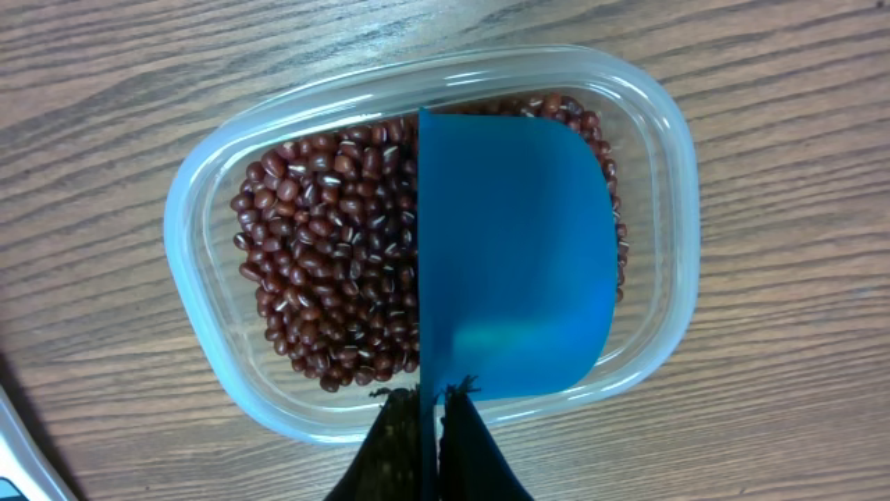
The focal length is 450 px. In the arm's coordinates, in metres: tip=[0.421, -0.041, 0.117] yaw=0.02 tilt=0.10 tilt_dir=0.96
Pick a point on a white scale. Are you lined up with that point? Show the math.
White scale: pixel (38, 480)
Spot straight below the gripper: (430, 282)
Error right in the image ≈ -0.200 m
Error up in the image ≈ -0.126 m
Image right, in the arm's axes = (cos(yaw), sin(yaw)) = (cos(0.02), sin(0.02)) = (1.000, 0.020)
Image up, in the arm's axes = (-sin(yaw), cos(yaw)) = (-0.020, 1.000)
Move = error right × image right + error up × image up = -0.200 × (1.000, 0.020) + (-0.126) × (-0.020, 1.000) = (-0.197, -0.130) m
New position = tip + move = (0.421, -0.041) + (-0.197, -0.130) = (0.224, -0.171) m
Distance to move = √((-0.197)² + (-0.130)²) = 0.236 m
Lined up (within 0.02 m)? 0.236 ≥ 0.02, so no
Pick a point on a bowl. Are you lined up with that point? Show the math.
Bowl: pixel (310, 415)
Spot straight below the gripper: (430, 282)
Error right in the image ≈ -0.043 m
Error up in the image ≈ -0.045 m
Image right, in the arm's axes = (cos(yaw), sin(yaw)) = (cos(0.02), sin(0.02)) = (1.000, 0.020)
Image up, in the arm's axes = (-sin(yaw), cos(yaw)) = (-0.020, 1.000)
Move = error right × image right + error up × image up = -0.043 × (1.000, 0.020) + (-0.045) × (-0.020, 1.000) = (-0.042, -0.046) m
New position = tip + move = (0.421, -0.041) + (-0.042, -0.046) = (0.379, -0.087) m
Distance to move = √((-0.042)² + (-0.046)²) = 0.062 m
Lined up (within 0.02 m)? 0.062 ≥ 0.02, so no
